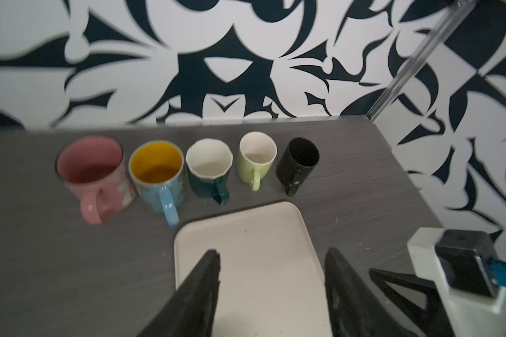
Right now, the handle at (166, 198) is 300 millimeters from the gripper tips.
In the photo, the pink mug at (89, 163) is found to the left of the gripper.
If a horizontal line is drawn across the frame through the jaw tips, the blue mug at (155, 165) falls above it.
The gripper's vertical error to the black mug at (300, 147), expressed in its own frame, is 160 millimeters down.
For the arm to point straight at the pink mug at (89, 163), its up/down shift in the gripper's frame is 104 millimeters down.
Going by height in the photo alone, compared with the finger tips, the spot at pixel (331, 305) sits lower.
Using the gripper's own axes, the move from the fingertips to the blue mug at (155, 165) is 219 millimeters left, 131 millimeters down and 285 millimeters forward.
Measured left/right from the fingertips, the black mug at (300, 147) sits 84 millimeters right.
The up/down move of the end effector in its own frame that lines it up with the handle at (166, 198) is 140 millimeters down.
